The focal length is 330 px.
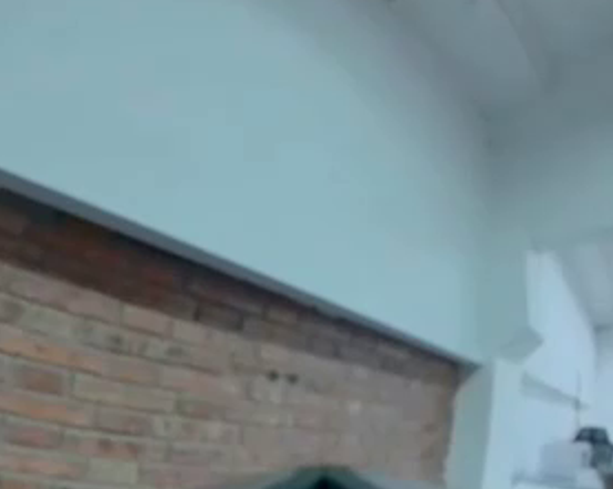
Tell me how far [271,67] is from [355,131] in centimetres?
34.2

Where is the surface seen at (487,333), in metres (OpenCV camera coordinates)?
(0.894, 0.413, 1.472)

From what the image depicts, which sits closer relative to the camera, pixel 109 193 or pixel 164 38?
pixel 109 193

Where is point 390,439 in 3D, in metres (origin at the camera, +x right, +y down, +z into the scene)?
(0.315, 0.715, 1.078)

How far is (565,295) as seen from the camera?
10.568 feet

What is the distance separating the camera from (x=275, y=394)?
0.826 meters

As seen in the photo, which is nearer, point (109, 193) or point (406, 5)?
point (109, 193)

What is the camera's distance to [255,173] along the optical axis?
2.614ft

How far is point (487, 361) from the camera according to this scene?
142.3cm

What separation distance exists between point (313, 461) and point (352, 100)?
3.860ft

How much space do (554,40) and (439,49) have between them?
784 mm

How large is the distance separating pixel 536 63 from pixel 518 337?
1.684 m

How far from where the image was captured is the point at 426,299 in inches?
45.93

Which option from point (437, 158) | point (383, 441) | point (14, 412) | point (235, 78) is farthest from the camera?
point (437, 158)

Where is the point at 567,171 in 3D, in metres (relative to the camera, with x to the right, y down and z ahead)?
(1.415, -0.450, 1.566)

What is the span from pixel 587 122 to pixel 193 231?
7.159 feet

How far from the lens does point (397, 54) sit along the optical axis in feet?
4.841

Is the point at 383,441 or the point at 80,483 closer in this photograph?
the point at 80,483

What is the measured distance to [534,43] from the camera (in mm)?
1733

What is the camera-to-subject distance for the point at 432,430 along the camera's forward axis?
49.91 inches

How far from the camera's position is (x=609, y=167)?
139.6 cm

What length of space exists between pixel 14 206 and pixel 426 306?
122.4 centimetres

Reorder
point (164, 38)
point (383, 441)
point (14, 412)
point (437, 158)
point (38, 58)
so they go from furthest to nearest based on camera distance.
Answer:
point (437, 158), point (383, 441), point (164, 38), point (38, 58), point (14, 412)
